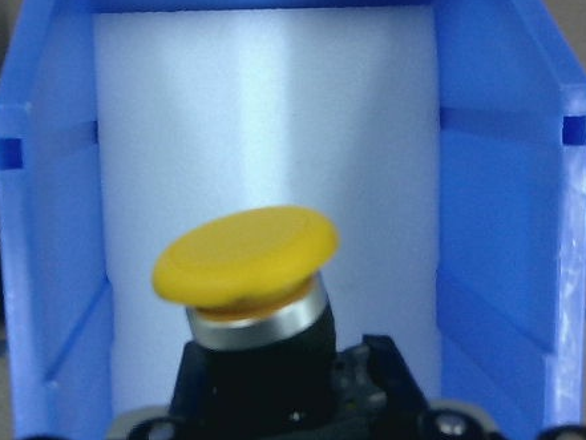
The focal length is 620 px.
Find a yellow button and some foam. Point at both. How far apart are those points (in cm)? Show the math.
Yellow button: pixel (247, 259), depth ≈ 13.7 cm
Foam: pixel (267, 99), depth ≈ 31.1 cm
Difference in the image plane ≈ 5.2 cm
Depth difference = 31.1 - 13.7 = 17.4 cm
Distance = √(difference in the image plane² + depth difference²) = √(5.2² + 17.4²) = 18.2 cm
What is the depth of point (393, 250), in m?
0.32
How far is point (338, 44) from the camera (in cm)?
31.1
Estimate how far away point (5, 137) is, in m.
0.20
